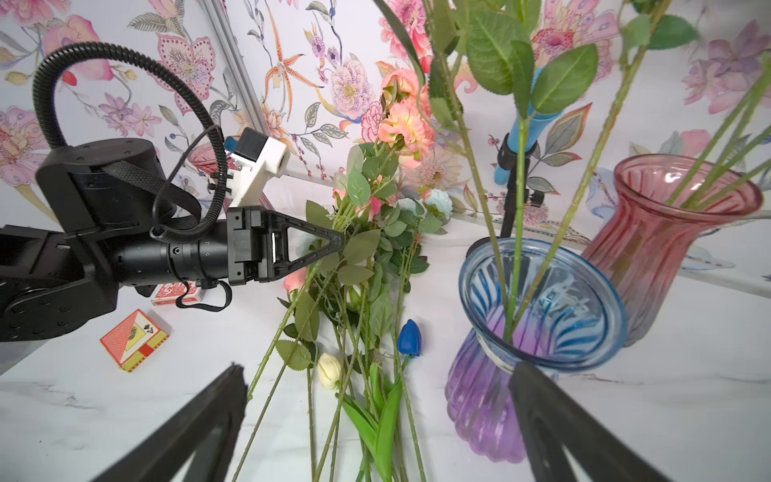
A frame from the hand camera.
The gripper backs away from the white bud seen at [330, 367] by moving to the right.
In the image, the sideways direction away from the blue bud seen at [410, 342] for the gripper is left.
